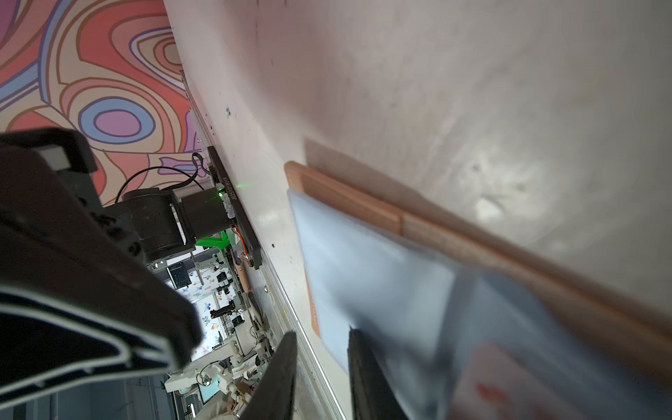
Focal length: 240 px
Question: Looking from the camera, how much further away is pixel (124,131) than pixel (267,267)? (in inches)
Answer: 8.0 in.

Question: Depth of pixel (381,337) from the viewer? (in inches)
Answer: 3.3 in.

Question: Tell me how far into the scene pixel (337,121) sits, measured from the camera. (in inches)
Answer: 2.8 in.

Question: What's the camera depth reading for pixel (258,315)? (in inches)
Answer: 23.1 in.

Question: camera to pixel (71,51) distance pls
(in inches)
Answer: 15.2 in.

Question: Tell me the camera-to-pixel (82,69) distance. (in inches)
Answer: 16.0 in.

